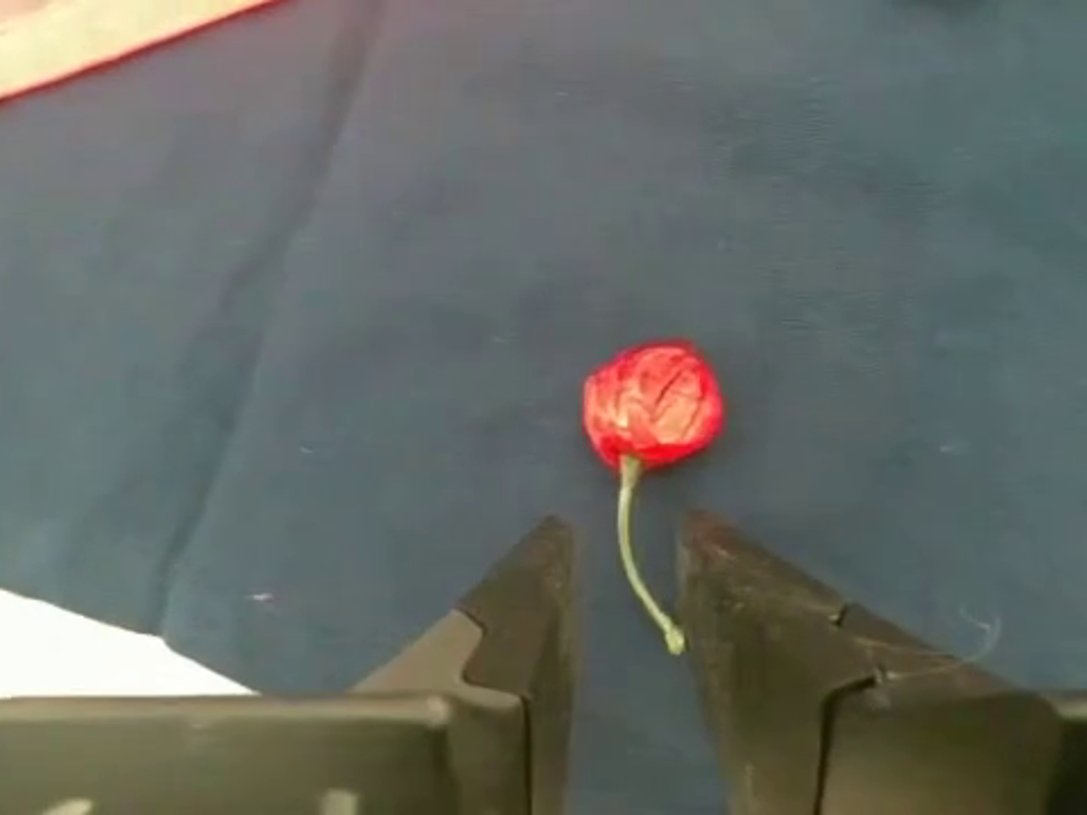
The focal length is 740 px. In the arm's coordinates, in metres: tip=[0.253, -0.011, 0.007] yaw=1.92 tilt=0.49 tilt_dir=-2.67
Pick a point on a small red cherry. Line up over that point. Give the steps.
Small red cherry: at (655, 406)
Spot straight below the gripper: (628, 534)
Offset right in the image ≈ 0.004 m
Offset up in the image ≈ 0.020 m
Image right, in the arm's axes = (cos(yaw), sin(yaw)) = (cos(1.92), sin(1.92)) = (-0.342, 0.940)
Image up, in the arm's axes = (-sin(yaw), cos(yaw)) = (-0.940, -0.342)
Move = offset right × image right + offset up × image up = 0.004 × (-0.342, 0.940) + 0.020 × (-0.940, -0.342) = (-0.020, -0.003) m
Target = tip + move = (0.253, -0.011) + (-0.020, -0.003) = (0.233, -0.014) m
Distance to move = √((-0.020)² + (-0.003)²) = 0.02022 m
Lined up to begin with (within 0.02 m)? 0.02022 ≥ 0.02, so no
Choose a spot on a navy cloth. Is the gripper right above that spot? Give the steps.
Navy cloth: at (963, 270)
Spot straight below the gripper: (628, 534)
Offset right in the image ≈ 0.057 m
Offset up in the image ≈ 0.044 m
Image right, in the arm's axes = (cos(yaw), sin(yaw)) = (cos(1.92), sin(1.92)) = (-0.342, 0.940)
Image up, in the arm's axes = (-sin(yaw), cos(yaw)) = (-0.940, -0.342)
Move = offset right × image right + offset up × image up = 0.057 × (-0.342, 0.940) + 0.044 × (-0.940, -0.342) = (-0.061, 0.039) m
Target = tip + move = (0.253, -0.011) + (-0.061, 0.039) = (0.192, 0.028) m
Distance to move = √((-0.061)² + 0.039²) = 0.072 m
Lined up (within 0.02 m)? 0.072 ≥ 0.02, so no
